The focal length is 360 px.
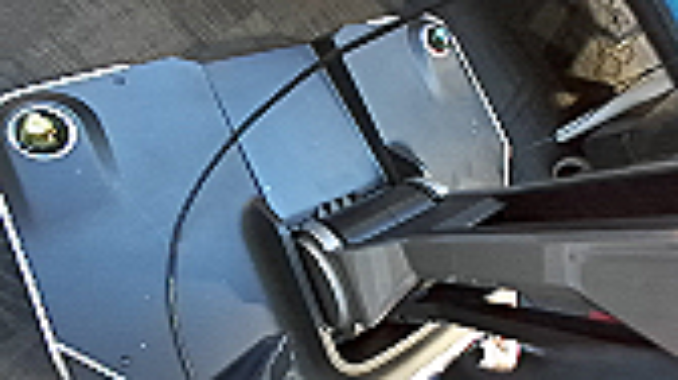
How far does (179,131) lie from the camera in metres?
0.42

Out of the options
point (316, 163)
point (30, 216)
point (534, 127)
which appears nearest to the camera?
point (30, 216)

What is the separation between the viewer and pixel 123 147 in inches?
15.52

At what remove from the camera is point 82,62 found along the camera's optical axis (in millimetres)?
616

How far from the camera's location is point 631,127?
0.91 metres

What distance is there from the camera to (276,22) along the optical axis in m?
0.80

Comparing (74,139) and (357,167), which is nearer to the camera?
(74,139)

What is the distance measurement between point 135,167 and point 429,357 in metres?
0.41

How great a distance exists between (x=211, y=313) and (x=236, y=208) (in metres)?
0.12

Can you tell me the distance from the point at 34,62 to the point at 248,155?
1.417 feet

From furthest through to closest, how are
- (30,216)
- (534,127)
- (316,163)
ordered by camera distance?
(534,127), (316,163), (30,216)

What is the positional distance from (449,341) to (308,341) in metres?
0.18

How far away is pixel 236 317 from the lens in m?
0.39

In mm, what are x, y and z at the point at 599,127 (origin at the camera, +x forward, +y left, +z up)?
(1063, -784, 215)

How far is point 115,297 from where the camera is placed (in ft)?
1.16

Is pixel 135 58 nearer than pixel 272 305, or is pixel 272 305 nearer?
pixel 272 305

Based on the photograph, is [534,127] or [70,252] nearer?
[70,252]

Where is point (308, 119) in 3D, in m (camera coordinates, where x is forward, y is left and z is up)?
(0.505, 0.035, 0.113)

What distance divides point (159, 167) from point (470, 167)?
462 millimetres

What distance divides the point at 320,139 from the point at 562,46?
3.887ft

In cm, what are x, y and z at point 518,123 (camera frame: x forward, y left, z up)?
(109.5, -56.0, 23.3)

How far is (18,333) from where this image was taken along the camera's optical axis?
0.51 m

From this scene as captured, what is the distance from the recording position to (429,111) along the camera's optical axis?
1.922 ft
